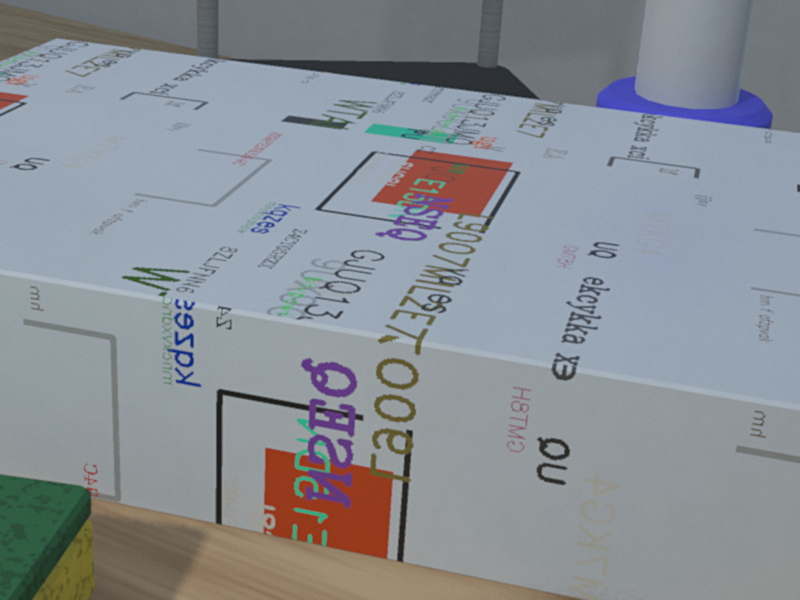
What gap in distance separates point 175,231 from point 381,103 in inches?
5.07

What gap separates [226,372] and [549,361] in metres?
0.067

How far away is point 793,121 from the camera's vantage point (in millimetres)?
2818

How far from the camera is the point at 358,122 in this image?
0.392 meters

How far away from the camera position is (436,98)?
423 mm

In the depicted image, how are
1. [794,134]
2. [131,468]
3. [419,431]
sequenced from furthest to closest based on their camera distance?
1. [794,134]
2. [131,468]
3. [419,431]

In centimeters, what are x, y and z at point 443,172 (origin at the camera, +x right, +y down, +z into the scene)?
(1.2, -3.4, 35.4)

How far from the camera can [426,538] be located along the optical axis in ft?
0.898

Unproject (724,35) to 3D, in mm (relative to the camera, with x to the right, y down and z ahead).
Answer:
(121, -98, 488)

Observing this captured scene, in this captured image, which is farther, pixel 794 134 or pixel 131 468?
pixel 794 134

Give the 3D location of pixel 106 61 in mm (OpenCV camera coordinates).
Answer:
(-98, -80, 440)

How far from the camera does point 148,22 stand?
3779 millimetres

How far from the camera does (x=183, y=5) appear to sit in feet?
12.089

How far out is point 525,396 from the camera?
25.5cm

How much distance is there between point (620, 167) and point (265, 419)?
0.474ft

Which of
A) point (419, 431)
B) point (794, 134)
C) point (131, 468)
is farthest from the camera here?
point (794, 134)

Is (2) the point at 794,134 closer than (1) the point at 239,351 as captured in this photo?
No

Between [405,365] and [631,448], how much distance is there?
47 millimetres

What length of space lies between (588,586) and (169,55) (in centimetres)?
26.2

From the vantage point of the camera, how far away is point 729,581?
259 mm

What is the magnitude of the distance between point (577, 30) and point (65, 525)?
2.910m

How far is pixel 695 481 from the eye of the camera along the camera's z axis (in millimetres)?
253
